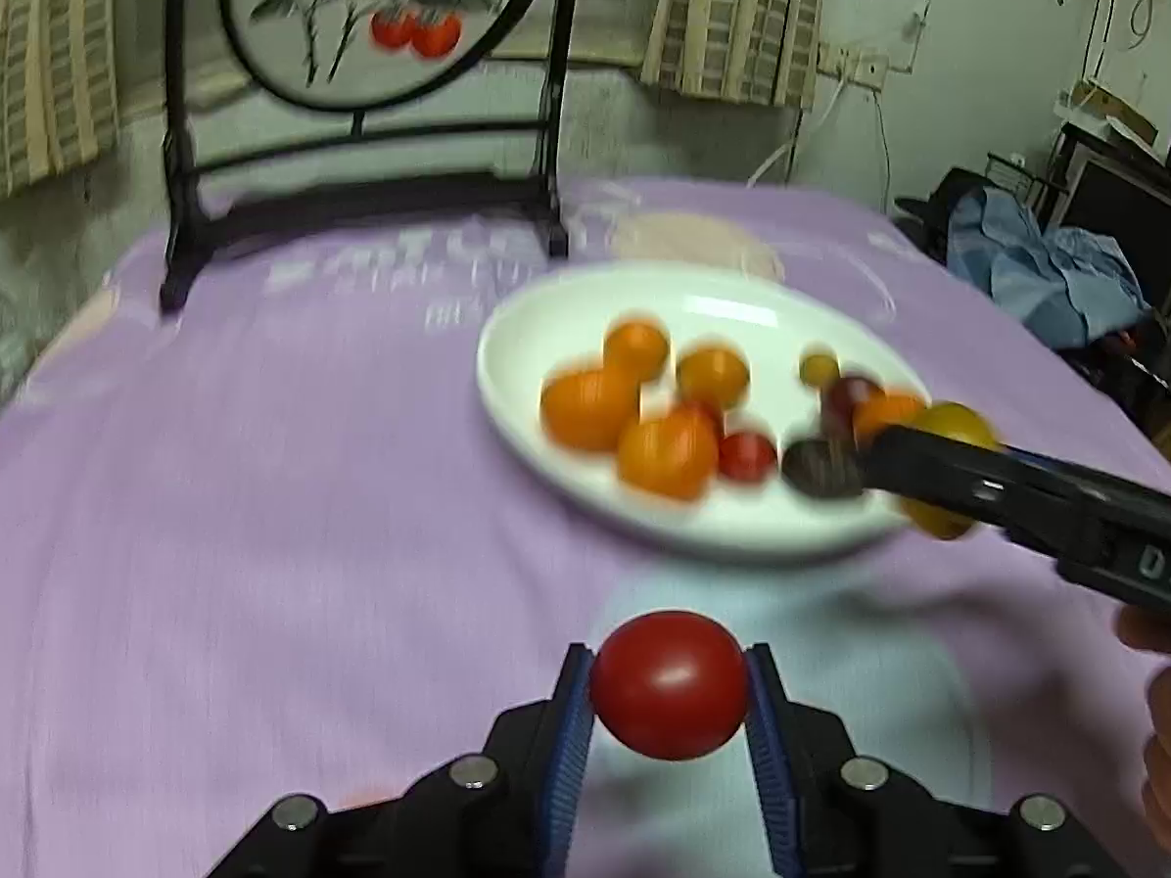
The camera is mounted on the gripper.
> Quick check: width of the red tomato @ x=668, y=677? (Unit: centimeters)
2.9 cm
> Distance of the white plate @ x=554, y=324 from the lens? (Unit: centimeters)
34.4 cm
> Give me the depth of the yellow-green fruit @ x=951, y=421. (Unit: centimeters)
14.9 cm
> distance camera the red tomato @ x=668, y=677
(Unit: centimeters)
10.4 cm
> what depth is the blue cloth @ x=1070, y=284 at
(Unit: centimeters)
92.9 cm
